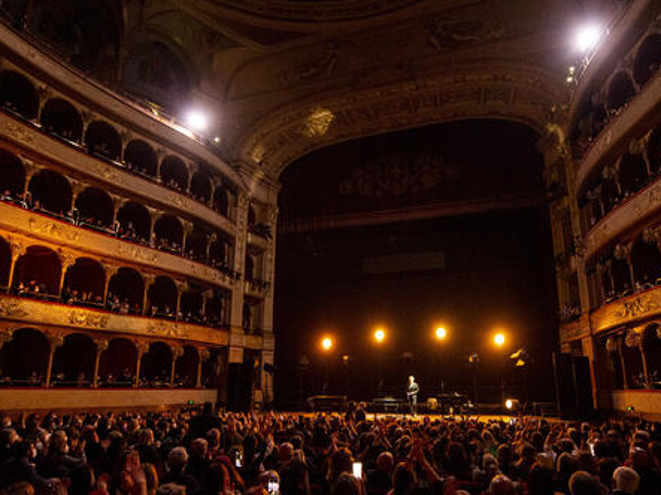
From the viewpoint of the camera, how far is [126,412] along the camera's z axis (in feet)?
66.2

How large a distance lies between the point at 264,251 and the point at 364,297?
6.79 meters

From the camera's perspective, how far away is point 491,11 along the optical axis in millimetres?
22224

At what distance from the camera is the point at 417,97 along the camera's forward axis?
1045 inches

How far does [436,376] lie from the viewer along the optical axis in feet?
84.6

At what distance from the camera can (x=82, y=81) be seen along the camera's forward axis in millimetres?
21120

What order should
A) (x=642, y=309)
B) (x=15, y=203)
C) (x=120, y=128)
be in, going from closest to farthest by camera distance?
(x=642, y=309) < (x=15, y=203) < (x=120, y=128)

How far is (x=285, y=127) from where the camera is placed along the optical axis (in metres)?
29.3

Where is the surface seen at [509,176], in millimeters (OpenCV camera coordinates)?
(9869, -3880, 25649)

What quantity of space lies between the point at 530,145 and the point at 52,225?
22.7m

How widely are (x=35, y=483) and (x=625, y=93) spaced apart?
67.2ft

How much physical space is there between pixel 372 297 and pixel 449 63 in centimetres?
1358

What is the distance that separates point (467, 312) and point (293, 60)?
16.9 metres

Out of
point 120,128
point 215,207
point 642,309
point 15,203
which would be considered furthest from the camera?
point 215,207

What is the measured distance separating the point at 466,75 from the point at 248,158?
13364 millimetres

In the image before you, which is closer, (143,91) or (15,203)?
(15,203)

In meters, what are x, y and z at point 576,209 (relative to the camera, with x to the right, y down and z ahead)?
(10.93, -1.69, 20.32)

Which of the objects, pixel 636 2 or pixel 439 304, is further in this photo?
pixel 439 304

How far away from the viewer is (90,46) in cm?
2432

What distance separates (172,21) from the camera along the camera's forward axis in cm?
2593

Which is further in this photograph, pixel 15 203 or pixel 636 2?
pixel 15 203

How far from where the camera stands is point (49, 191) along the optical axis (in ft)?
71.0

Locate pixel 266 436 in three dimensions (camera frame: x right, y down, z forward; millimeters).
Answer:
(-1193, 3616, 9209)
